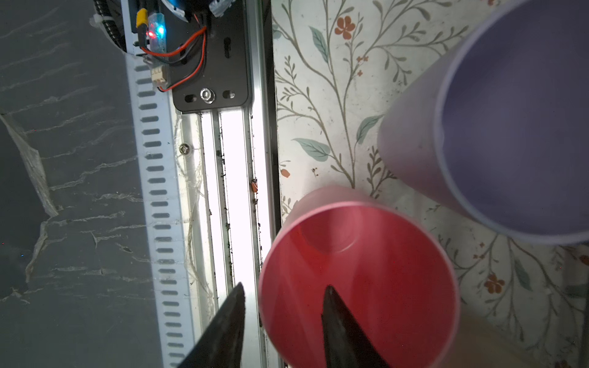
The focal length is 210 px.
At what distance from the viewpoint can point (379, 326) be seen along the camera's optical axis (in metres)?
0.113

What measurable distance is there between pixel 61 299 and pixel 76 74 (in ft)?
0.750

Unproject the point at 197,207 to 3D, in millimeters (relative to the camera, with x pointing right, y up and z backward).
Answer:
(-84, -25, -199)

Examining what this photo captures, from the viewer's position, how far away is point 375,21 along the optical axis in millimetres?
164

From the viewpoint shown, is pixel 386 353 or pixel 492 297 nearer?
pixel 386 353

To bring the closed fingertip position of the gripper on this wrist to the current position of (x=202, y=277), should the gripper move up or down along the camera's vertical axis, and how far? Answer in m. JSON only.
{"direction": "down", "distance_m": 0.041}

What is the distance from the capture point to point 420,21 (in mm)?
160

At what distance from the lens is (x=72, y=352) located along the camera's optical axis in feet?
0.778

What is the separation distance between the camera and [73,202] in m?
0.215

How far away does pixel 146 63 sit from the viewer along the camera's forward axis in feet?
0.584

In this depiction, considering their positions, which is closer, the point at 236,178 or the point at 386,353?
the point at 386,353

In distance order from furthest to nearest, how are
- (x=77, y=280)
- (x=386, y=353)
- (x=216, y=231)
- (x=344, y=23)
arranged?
(x=77, y=280) → (x=216, y=231) → (x=344, y=23) → (x=386, y=353)

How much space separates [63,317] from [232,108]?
0.294 meters

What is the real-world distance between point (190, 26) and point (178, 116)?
73mm

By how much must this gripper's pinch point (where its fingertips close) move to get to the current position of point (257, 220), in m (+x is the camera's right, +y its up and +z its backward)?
(-0.024, 0.014, -0.103)

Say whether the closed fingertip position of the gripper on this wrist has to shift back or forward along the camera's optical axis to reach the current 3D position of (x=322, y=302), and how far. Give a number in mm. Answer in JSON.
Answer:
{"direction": "forward", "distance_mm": 40}

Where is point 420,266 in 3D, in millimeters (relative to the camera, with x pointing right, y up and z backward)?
(67, -40, -100)

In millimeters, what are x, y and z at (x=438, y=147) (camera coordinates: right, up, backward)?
(53, 10, -71)

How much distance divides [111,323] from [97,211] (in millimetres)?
118

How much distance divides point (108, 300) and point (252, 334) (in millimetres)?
161

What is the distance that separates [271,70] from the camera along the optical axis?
0.593 feet

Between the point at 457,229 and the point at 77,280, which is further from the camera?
the point at 77,280

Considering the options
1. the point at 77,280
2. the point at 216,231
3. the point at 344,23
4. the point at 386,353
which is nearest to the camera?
the point at 386,353

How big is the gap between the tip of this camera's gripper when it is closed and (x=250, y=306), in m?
0.135

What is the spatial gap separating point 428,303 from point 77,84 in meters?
0.320

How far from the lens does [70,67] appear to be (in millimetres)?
200

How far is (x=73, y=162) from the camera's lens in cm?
21.0
